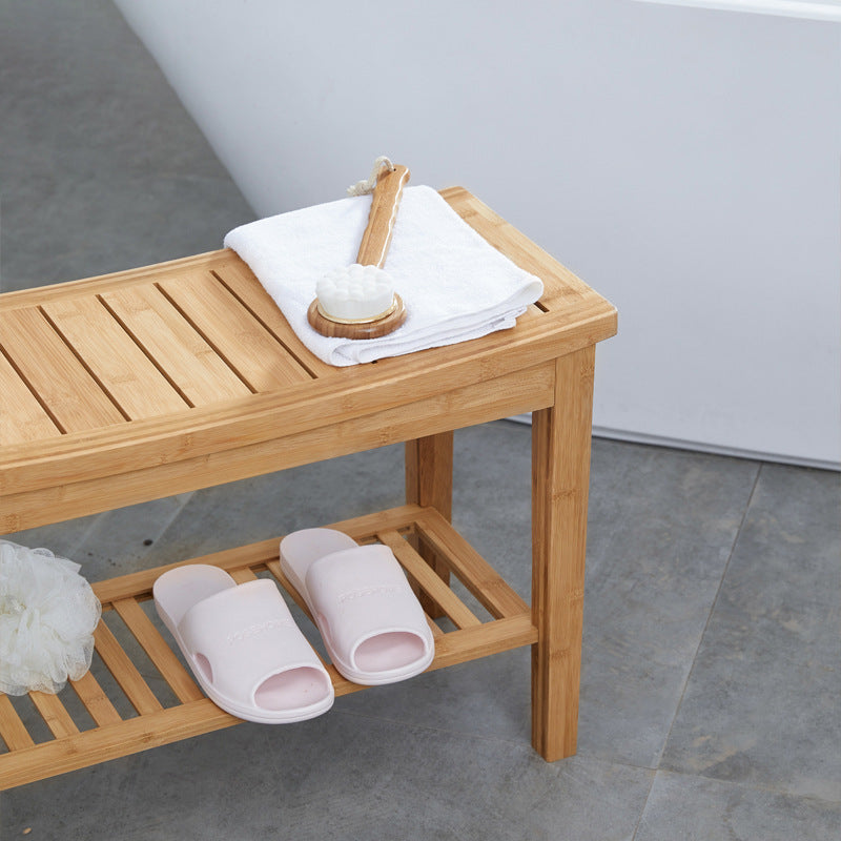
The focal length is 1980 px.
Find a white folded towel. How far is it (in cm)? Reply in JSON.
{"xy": [414, 265], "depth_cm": 179.1}
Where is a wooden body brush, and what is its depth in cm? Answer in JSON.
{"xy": [366, 278], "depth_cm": 170.3}
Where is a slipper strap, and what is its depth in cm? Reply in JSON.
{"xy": [245, 638], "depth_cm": 180.5}
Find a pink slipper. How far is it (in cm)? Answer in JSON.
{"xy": [242, 645], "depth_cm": 179.8}
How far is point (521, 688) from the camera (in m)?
2.11
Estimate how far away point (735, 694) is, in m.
2.09
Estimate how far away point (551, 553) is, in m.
1.85
